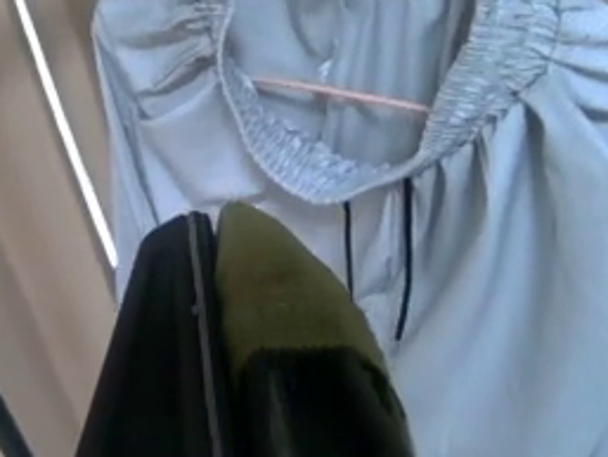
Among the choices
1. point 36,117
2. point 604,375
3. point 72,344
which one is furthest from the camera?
point 72,344

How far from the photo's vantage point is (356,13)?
0.501 m

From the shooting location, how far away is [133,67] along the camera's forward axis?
582 millimetres

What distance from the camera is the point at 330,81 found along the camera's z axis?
537 millimetres

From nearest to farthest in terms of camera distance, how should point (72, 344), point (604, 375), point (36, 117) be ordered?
point (604, 375), point (36, 117), point (72, 344)

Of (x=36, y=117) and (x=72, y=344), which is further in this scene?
(x=72, y=344)

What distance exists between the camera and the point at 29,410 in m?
0.975

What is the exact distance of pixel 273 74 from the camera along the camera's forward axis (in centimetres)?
54.6

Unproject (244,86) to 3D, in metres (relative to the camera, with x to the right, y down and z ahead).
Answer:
(-0.042, -0.096, 0.526)

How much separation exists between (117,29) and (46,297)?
0.424m

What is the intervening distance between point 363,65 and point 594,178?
0.506ft

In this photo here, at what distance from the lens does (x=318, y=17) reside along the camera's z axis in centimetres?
52.0

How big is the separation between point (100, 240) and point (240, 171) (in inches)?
13.53

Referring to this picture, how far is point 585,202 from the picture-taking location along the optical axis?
1.633ft

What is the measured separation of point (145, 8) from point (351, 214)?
210 millimetres

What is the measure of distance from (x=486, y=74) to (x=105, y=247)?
54.5cm

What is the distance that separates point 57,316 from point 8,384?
0.405 feet

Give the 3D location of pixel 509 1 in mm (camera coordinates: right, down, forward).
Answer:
(109, -125, 461)

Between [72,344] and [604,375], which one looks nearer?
[604,375]

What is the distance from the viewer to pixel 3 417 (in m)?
0.589

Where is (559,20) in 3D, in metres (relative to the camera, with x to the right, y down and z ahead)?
(0.141, -0.118, 0.480)

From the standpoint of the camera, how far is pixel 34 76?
0.741 meters
